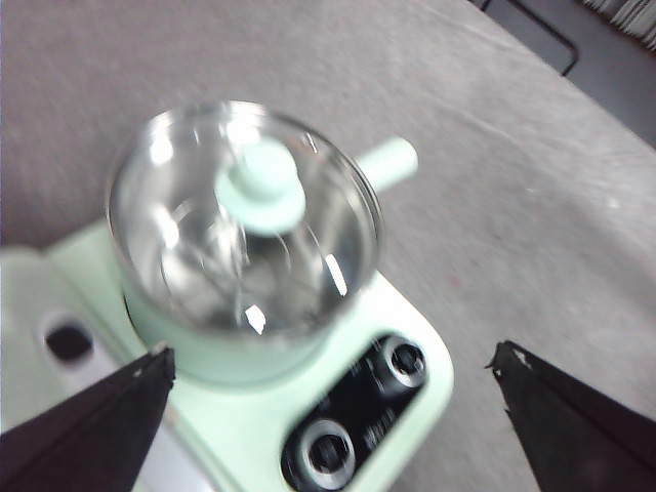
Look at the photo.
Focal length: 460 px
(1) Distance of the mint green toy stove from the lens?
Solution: 31.8 cm
